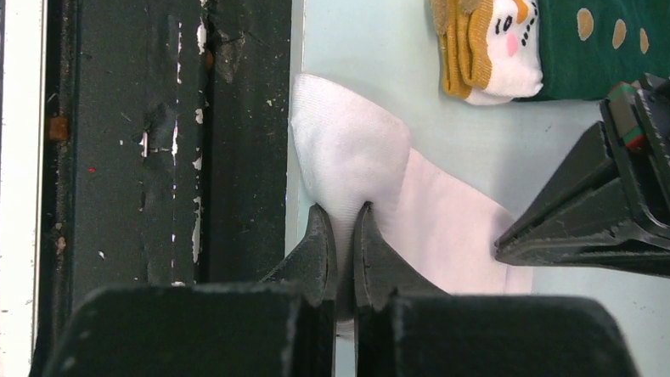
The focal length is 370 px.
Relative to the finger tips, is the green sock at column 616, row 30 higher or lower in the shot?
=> higher
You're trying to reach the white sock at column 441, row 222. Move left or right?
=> right
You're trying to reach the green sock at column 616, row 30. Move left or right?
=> right
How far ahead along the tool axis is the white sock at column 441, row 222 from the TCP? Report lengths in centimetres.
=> 1.8 centimetres
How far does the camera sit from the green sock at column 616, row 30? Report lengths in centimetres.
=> 24.2 centimetres
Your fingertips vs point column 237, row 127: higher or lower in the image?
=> lower
